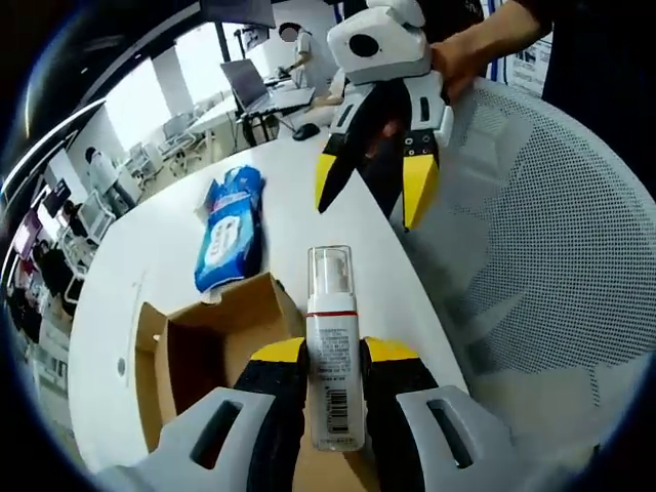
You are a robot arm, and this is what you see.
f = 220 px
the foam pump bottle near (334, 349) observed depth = 98 millimetres
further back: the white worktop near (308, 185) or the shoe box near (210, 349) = the white worktop
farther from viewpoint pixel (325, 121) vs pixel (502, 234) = pixel (325, 121)
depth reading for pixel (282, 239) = 363 millimetres
